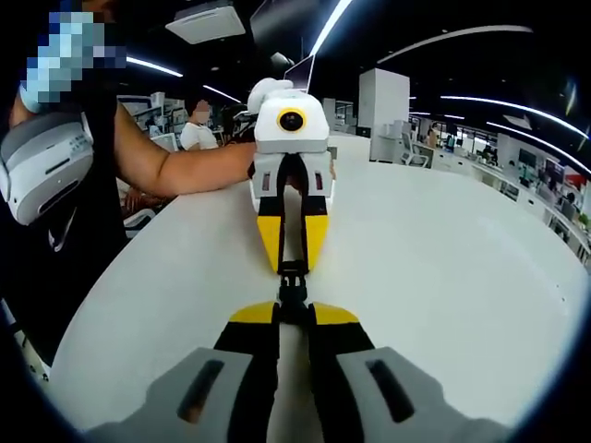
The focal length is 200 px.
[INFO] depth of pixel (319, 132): 18.1 centimetres
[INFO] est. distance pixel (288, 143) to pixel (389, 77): 537.4 centimetres
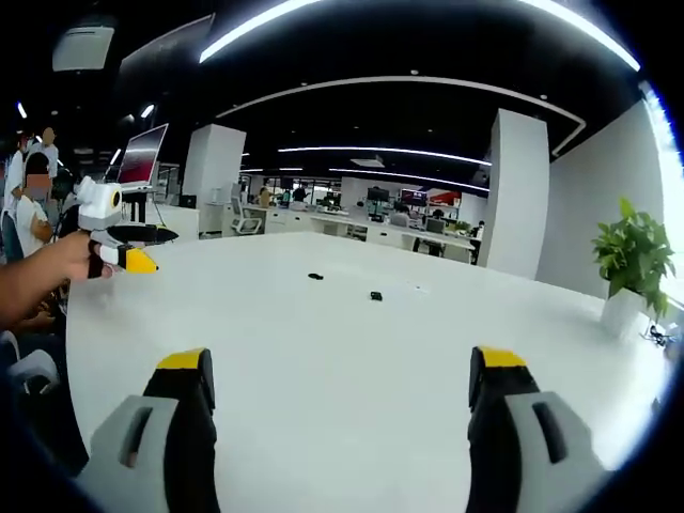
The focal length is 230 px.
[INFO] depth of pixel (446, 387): 19.1 centimetres
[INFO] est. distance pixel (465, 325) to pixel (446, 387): 18.0 centimetres
